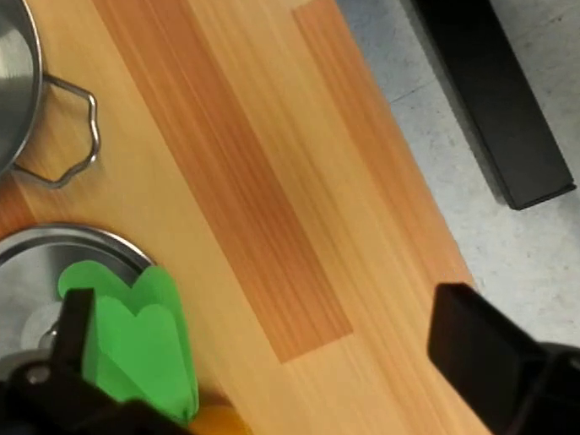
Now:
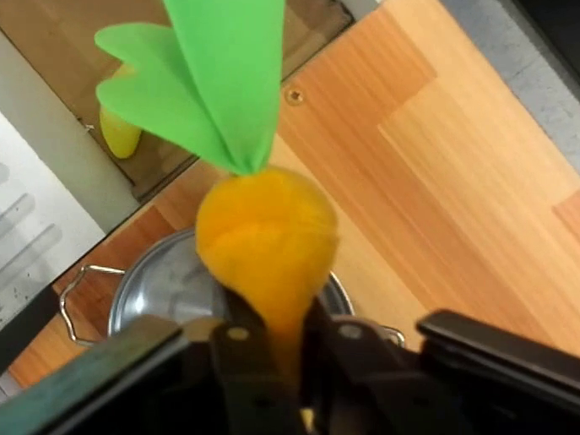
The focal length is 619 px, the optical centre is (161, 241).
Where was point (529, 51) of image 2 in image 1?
[427, 73]
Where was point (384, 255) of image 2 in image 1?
[102, 21]
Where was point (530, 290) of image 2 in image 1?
[249, 93]
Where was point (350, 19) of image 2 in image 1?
out of view
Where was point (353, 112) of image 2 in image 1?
out of view
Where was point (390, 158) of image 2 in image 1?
out of view
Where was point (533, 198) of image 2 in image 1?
out of view
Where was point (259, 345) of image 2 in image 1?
on the gripper
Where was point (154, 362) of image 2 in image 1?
on the gripper
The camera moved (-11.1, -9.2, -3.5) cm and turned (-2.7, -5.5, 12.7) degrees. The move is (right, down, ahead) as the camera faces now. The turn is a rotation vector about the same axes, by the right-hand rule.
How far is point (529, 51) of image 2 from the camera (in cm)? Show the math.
Same point in image 1: (427, 73)
Lens distortion: small
Without the rotation = (427, 73) rotated by (2.7, 5.5, -12.7) degrees = (455, -32)
Disparity in y = -32 − 51 = -83 px
Pixels from centre = -32 − 241 = -273 px
Depth = (focal length × move down − pixels from centre × move ahead) / disparity = (619 × (-9.2) − (-273) × (-3.5)) / (-83) = (-5694.8 − 955.5) / (-83) = -6650.3 / (-83) = 80.1 cm
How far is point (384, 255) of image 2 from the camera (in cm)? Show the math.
Same point in image 1: (102, 21)
Lens distortion: small
Without the rotation = (102, 21) rotated by (2.7, 5.5, -12.7) degrees = (110, 2)
Disparity in x = 110 − 384 = -274 px
Pixels from centre = 110 − 161 = -51 px
Depth = (focal length × move right − pixels from centre × move ahead) / disparity = (619 × (-11.1) − (-51) × (-3.5)) / (-274) = (-6870.9 − 178.5) / (-274) = -7049.4 / (-274) = 25.7 cm
